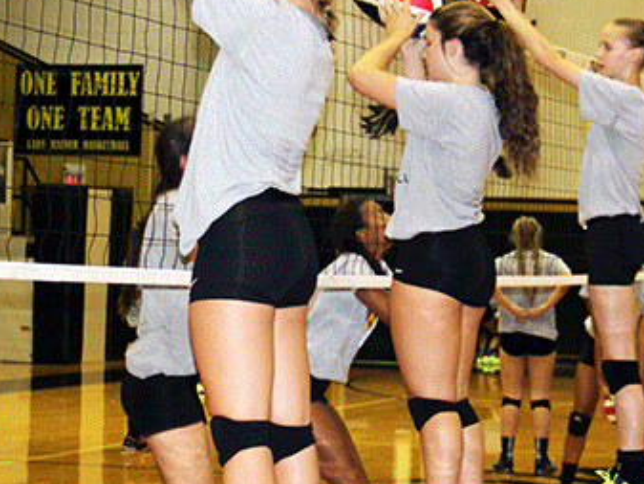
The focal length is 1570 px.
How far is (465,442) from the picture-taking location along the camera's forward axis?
4.83 m

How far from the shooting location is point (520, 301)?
10.2 meters

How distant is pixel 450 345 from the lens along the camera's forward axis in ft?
15.1

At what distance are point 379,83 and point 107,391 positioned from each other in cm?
1156

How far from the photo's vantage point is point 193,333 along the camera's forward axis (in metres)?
3.31

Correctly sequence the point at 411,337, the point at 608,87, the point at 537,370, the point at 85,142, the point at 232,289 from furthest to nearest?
the point at 85,142 > the point at 537,370 > the point at 608,87 > the point at 411,337 > the point at 232,289

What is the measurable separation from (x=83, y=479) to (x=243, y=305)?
6921 mm

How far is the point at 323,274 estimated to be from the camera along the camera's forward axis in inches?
221

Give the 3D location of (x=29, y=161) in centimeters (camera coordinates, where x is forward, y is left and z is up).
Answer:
(1785, 334, 92)

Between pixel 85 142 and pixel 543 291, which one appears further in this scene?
pixel 85 142

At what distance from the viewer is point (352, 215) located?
6.14 m

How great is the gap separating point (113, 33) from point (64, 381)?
12.4 ft

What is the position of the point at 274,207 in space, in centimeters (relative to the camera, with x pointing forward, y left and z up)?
(334, 10, 7)

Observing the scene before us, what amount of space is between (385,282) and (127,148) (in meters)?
9.10

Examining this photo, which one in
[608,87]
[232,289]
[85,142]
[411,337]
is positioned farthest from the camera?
[85,142]

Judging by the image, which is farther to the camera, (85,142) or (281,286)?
(85,142)

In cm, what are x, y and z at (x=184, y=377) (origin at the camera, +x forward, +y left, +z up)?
(464, 41, -40)

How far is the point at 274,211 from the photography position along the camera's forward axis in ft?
10.9

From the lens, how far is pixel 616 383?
565 cm

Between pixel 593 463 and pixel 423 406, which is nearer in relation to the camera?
pixel 423 406

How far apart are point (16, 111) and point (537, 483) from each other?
7.55 meters

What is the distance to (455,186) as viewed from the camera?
4.59 metres

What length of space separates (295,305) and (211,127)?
426 mm
